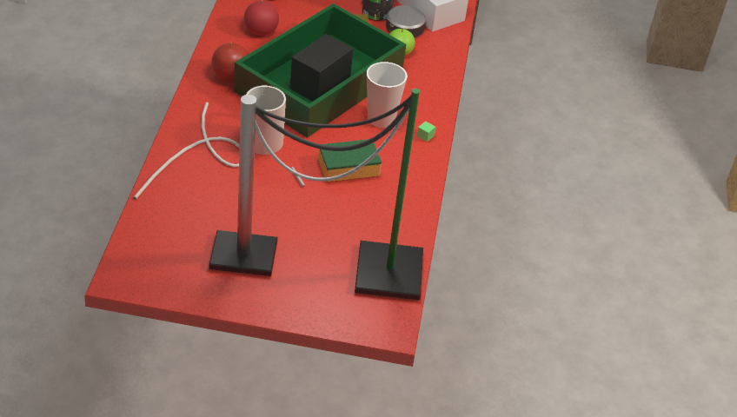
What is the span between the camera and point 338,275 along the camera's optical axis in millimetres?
2230

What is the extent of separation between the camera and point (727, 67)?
4.19m

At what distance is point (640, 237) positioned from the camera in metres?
3.56

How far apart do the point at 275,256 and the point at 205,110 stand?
0.42 m

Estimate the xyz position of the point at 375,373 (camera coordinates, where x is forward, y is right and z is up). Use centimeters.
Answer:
(312.1, 1.8, -40.5)

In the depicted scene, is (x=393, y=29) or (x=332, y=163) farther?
(x=393, y=29)

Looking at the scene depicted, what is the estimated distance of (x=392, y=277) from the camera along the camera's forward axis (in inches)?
87.31

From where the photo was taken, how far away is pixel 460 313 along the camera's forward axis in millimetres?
3290

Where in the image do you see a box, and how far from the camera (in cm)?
(321, 67), 251.9 cm

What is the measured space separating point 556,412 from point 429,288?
48.5 cm

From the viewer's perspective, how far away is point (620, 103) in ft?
13.10

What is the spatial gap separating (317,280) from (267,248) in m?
0.11

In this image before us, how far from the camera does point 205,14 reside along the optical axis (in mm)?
4141

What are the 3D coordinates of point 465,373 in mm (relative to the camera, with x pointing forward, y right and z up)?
(3145, 240, -410)

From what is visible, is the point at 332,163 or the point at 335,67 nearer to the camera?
the point at 332,163

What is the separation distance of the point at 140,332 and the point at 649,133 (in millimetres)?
1703

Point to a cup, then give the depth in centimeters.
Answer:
(384, 90), 245.5 centimeters

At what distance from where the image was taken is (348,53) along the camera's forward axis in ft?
8.42

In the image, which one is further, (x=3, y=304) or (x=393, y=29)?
(x=3, y=304)
